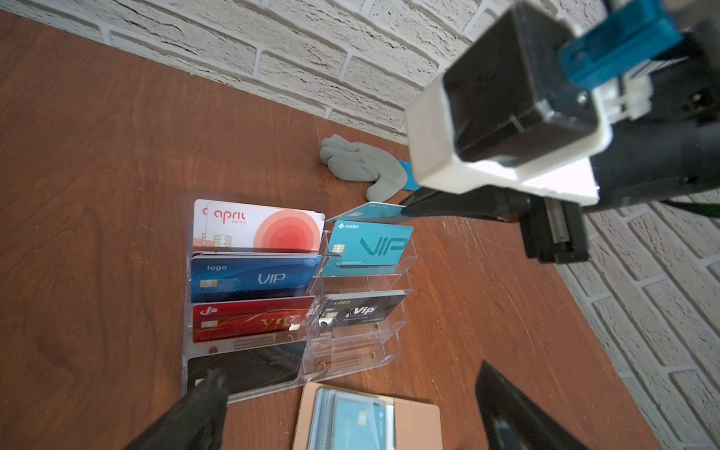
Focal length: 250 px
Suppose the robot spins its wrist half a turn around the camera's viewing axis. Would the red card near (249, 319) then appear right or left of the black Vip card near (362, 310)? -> Right
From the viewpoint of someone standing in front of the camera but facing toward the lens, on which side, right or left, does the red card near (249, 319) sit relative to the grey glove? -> Right
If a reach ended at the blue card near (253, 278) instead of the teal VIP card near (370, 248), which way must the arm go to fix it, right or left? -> Right
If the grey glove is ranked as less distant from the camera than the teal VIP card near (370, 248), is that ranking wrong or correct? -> Wrong
